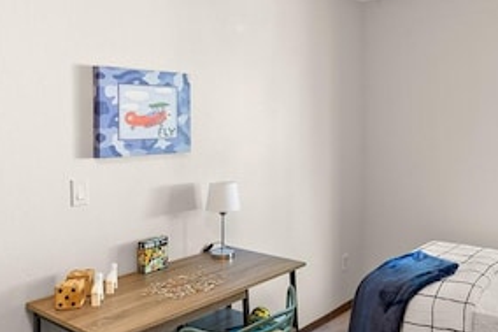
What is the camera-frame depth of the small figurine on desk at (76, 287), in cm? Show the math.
Opposite edges: (75, 269), (75, 309)
Physical size across the line of sight ≈ 16.1 cm
Size in pixels = 309 - 269 = 40 px
Focal length ≈ 500 px
Distance from the camera = focal length × physical size / size in pixels = 500 × 16.1 / 40 = 201.3 cm
